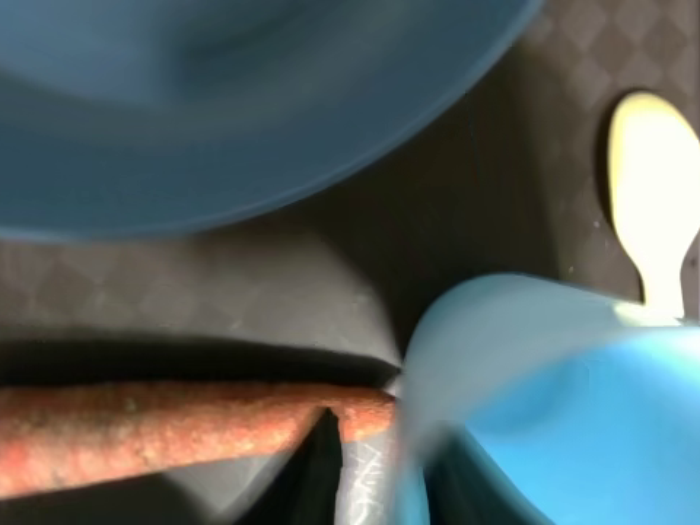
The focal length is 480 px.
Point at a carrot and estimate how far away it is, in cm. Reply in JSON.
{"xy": [10, 442], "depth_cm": 11.2}
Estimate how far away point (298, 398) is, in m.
0.134
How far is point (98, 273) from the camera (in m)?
0.133
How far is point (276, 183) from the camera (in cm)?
9.1
